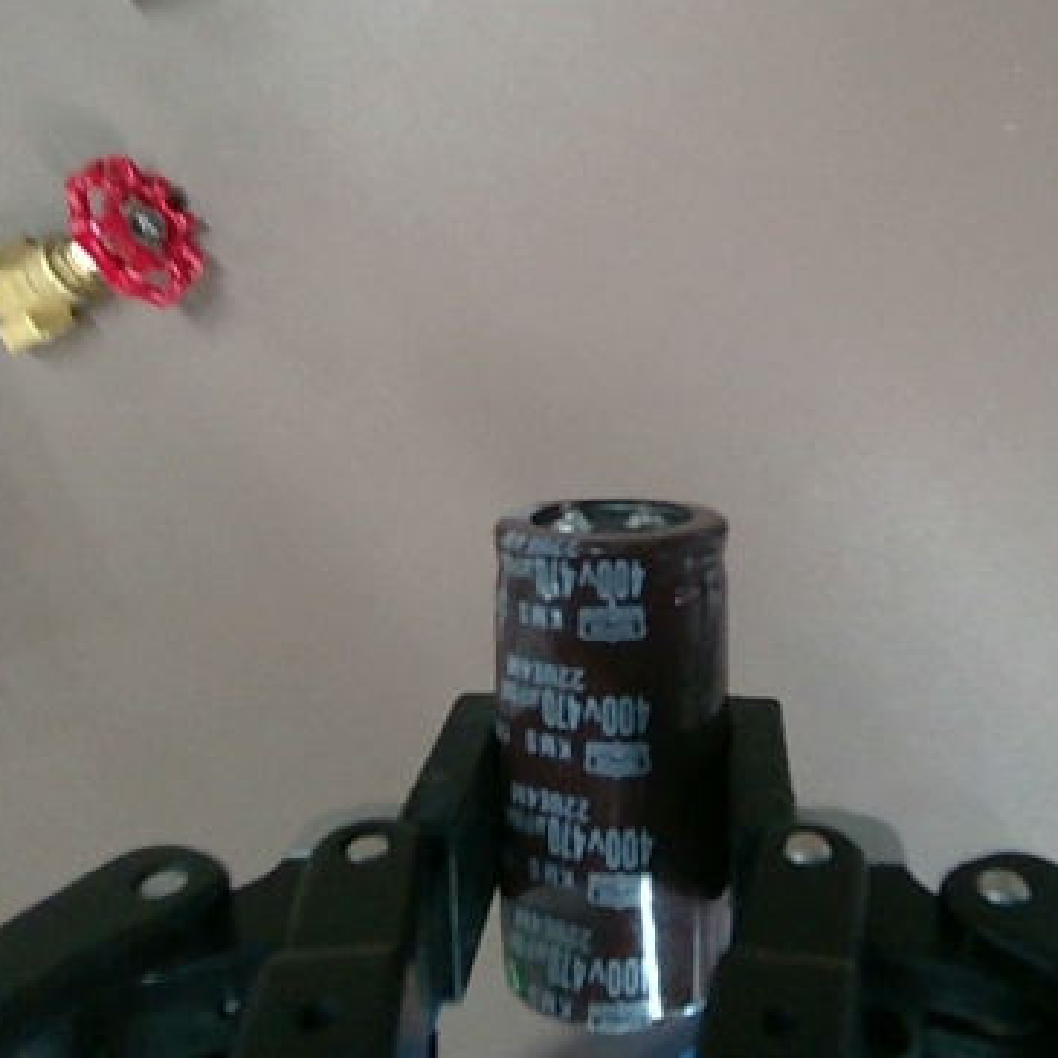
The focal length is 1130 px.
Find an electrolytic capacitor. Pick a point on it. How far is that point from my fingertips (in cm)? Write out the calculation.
Where the fingertips would meet: at (614, 799), depth ≈ 16.4 cm
Electrolytic capacitor: at (610, 653), depth ≈ 13.2 cm
Ahead = object depth − fingertip depth = 13.2 − 16.4 = -3.2 cm
Right of the fingertips ≈ 0.2 cm
Down from the fingertips ≈ -3.0 cm
Distance = √(ahead² + right² + down²) = √((-3.2)² + 0.2² + (-3.0)²) = 4.4 cm
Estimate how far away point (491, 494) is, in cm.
43.0
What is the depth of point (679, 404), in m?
0.434
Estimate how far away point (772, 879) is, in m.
0.112
